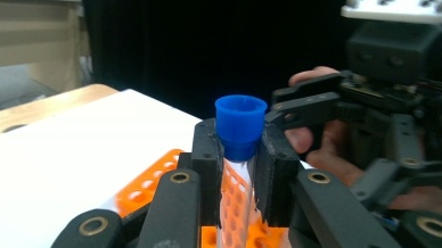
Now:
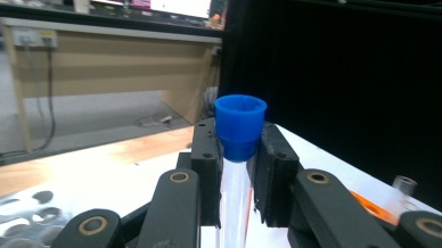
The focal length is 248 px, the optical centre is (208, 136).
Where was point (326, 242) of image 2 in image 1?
on the gripper
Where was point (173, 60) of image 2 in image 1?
[26, 25]
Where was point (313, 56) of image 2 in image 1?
[182, 12]
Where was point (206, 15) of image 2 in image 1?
out of view
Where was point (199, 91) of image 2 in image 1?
[73, 61]
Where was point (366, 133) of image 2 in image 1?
[238, 86]
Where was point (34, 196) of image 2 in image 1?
out of view
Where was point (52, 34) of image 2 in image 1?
out of view
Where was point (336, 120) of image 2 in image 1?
[212, 76]
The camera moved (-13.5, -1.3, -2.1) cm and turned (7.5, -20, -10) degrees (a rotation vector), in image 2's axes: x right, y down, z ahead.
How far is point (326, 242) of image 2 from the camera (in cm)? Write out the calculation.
Match in image 1: it moves with the camera, so can't triangulate
Depth by eye: about 5.5 cm
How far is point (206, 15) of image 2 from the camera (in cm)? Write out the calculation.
Match in image 1: out of view, so can't triangulate
Depth by eye: about 199.7 cm
